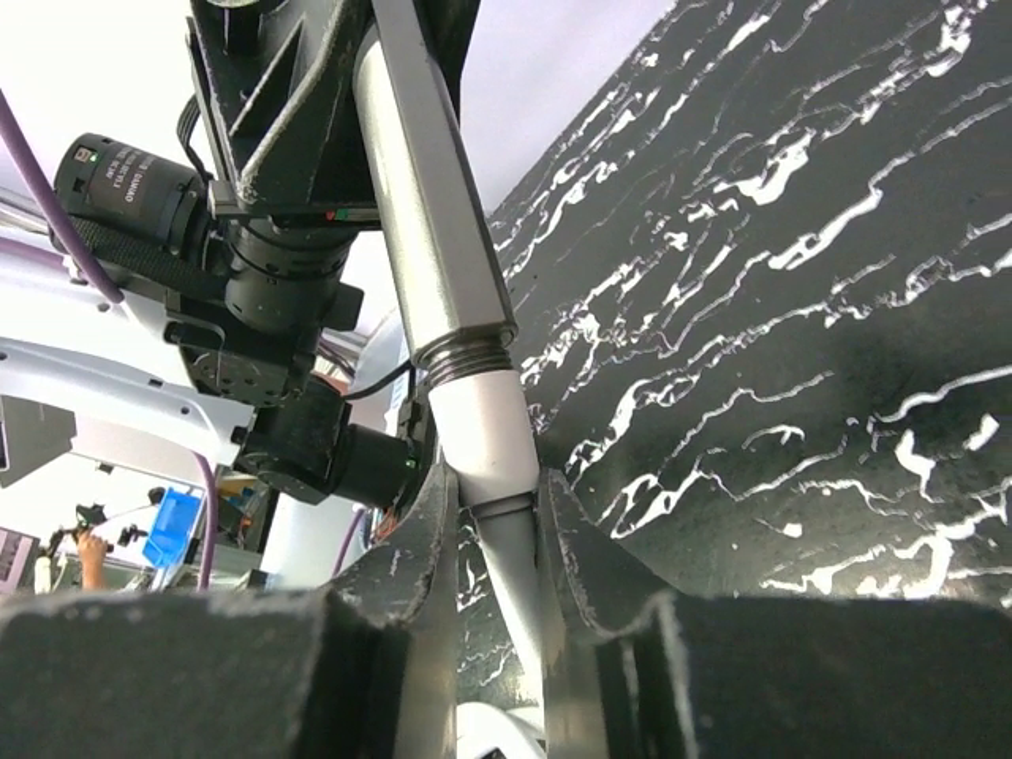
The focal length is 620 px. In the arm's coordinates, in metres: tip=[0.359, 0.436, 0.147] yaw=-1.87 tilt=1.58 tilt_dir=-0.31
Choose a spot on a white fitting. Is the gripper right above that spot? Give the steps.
White fitting: at (479, 410)
Spot straight below the gripper: (818, 593)
Gap right in the image ≈ 0.016 m (as if seen from straight overhead; perspective puts the point's pixel left of the landing spot)
Gap up in the image ≈ -0.001 m
Image right, in the arm's axes = (cos(yaw), sin(yaw)) = (cos(-1.87), sin(-1.87)) = (-0.295, -0.956)
Image up, in the arm's axes = (-sin(yaw), cos(yaw)) = (0.956, -0.295)
Move = gap right * image right + gap up * image up = 0.016 * (-0.295, -0.956) + (-0.001) * (0.956, -0.295) = (-0.006, -0.015) m
New position = tip + move = (0.359, 0.436) + (-0.006, -0.015) = (0.353, 0.421) m
Distance to move = sqrt((-0.006)^2 + (-0.015)^2) = 0.016 m
Lined up (within 0.02 m)? 0.016 < 0.02, so yes
